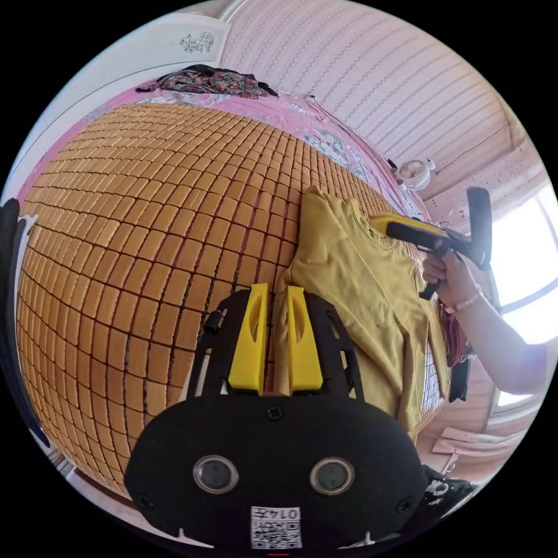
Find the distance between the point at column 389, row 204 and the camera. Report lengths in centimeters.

60.6

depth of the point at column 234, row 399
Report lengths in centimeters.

4.9

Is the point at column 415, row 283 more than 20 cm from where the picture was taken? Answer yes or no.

Yes.

